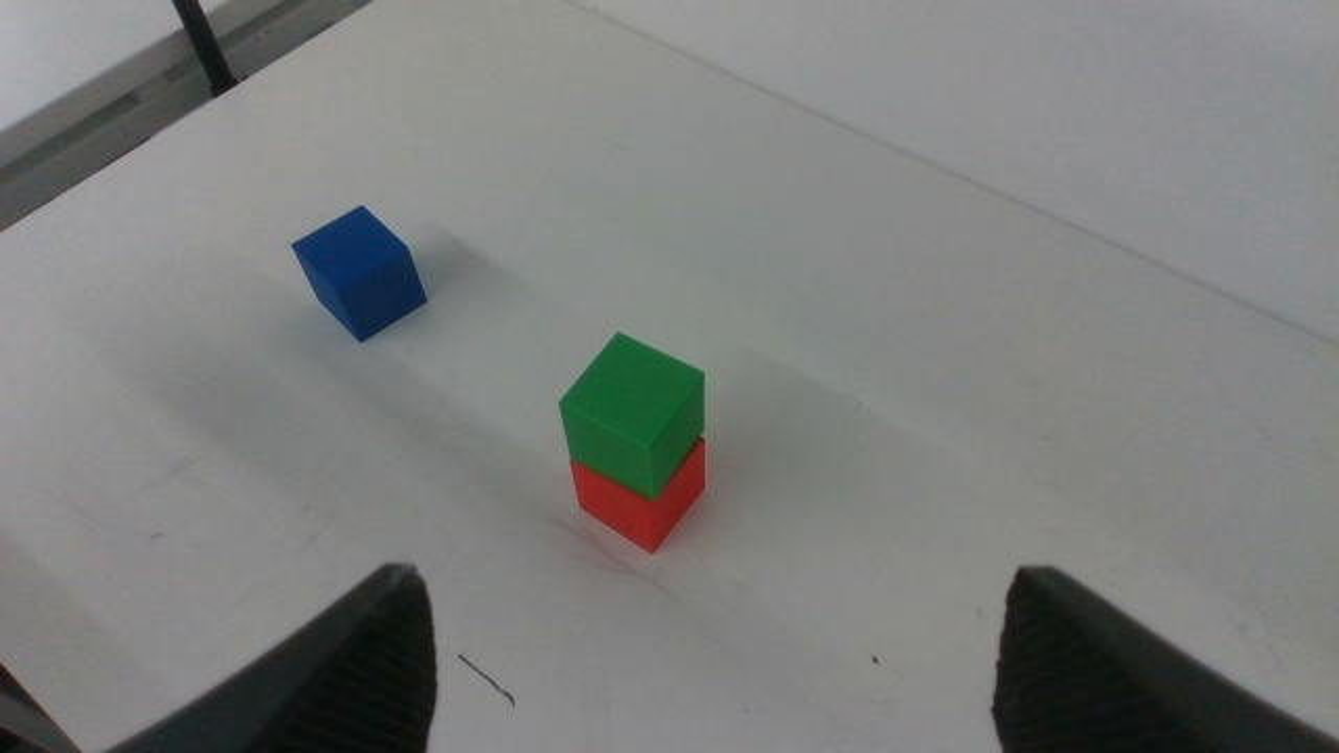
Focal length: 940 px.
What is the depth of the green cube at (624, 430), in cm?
46.3
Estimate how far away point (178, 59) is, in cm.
80.3
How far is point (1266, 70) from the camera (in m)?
0.504
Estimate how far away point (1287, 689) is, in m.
0.458
